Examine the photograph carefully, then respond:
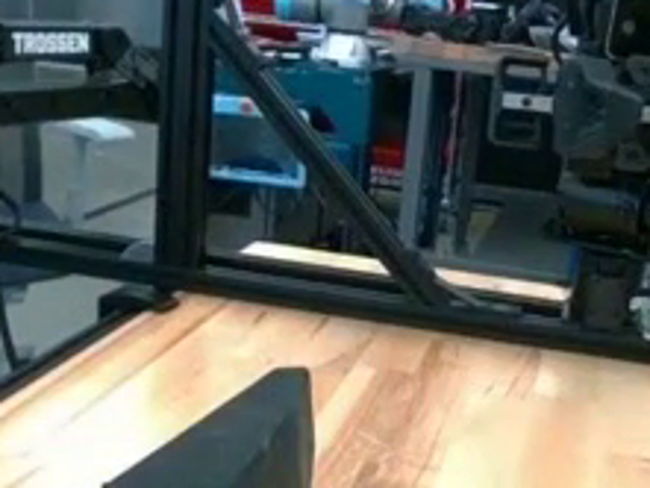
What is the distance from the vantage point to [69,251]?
873 mm

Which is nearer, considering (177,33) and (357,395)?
(357,395)

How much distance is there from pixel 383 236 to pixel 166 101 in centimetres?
21.3

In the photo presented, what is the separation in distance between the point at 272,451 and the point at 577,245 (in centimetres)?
68.9

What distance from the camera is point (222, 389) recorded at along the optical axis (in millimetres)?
639

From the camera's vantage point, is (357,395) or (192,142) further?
(192,142)

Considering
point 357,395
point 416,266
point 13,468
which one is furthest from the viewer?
point 416,266

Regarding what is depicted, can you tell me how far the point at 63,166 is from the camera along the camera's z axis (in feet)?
8.323

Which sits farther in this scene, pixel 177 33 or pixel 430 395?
pixel 177 33

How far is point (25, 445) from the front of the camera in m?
0.548

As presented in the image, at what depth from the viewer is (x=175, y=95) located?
804 millimetres

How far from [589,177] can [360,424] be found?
26.5 cm

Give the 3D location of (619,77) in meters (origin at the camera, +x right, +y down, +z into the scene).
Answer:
(0.188, -0.106, 0.590)

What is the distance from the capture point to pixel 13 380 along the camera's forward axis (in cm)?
63.0

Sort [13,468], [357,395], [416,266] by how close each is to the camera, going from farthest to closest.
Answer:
[416,266] > [357,395] > [13,468]

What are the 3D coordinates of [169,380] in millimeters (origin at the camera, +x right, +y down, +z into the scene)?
(-102, 92, 650)

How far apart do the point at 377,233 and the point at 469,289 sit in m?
0.117

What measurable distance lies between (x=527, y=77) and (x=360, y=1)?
2.230m

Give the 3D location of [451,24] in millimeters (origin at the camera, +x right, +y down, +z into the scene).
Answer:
(380, -647, 2796)

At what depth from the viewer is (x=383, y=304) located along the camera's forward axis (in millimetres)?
793

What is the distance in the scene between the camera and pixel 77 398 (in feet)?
2.007

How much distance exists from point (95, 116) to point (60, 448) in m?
0.411

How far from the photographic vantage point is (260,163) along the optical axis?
111.70 inches
